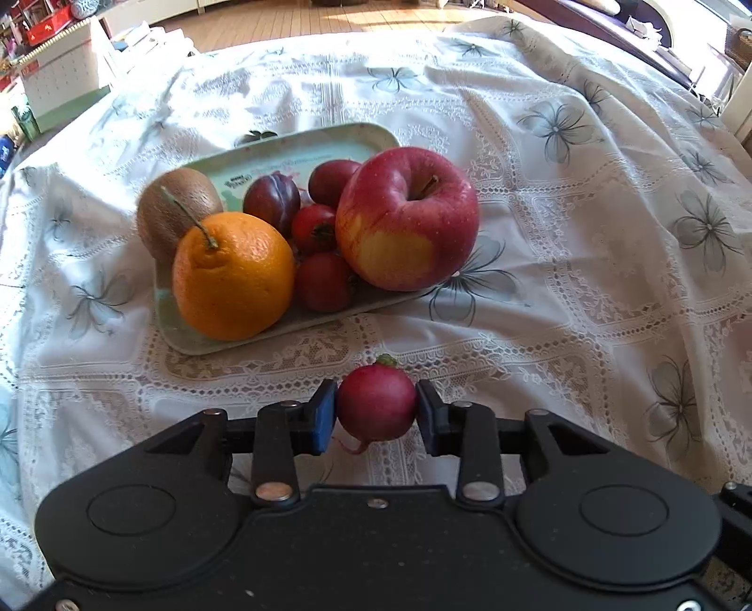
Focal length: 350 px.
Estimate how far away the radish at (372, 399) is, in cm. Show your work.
True span ≈ 3.2 cm
Endpoints: (361, 366), (387, 441)
Span in the image = √((387 - 361)² + (441 - 366)²) = 79 px
Distance from the camera = focal length · true span / span in the image = 350 · 3.2 / 79 = 14.2 cm
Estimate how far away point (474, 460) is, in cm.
7.0
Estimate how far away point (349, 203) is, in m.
0.167
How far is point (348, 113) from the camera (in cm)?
27.6
